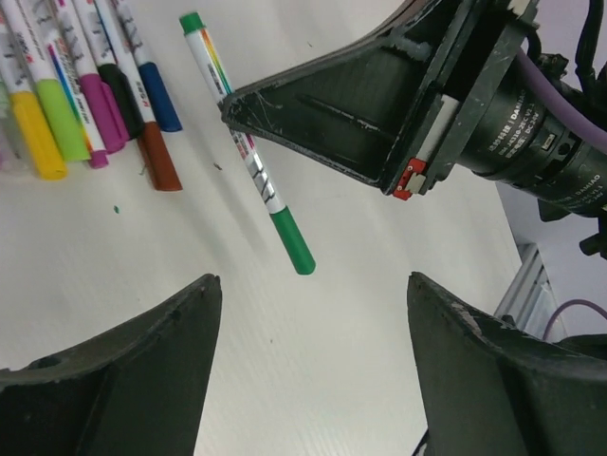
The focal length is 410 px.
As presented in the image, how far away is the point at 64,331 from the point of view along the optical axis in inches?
7.81

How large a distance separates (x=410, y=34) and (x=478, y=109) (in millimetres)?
43

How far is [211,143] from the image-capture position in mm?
275

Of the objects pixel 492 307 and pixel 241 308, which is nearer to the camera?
pixel 241 308

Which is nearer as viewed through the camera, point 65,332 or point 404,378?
point 65,332

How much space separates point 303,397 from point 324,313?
0.06m

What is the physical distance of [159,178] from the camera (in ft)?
0.78

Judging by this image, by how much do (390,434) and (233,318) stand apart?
0.18 metres

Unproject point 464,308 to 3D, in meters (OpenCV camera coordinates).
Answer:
(0.043, 0.021, 0.107)

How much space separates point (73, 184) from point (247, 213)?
0.11 metres

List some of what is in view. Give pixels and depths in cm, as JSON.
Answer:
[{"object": "green pen", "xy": [256, 170], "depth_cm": 20.7}]

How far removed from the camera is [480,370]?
0.262 feet

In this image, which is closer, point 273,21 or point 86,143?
point 86,143

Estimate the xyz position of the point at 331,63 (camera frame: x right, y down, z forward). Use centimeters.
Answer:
(1.2, -7.2, 17.9)

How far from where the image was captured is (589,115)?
0.599 ft

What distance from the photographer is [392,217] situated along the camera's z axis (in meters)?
0.41

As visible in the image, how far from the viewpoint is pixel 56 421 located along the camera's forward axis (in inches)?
2.19

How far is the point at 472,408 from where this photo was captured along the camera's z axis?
8.4 cm
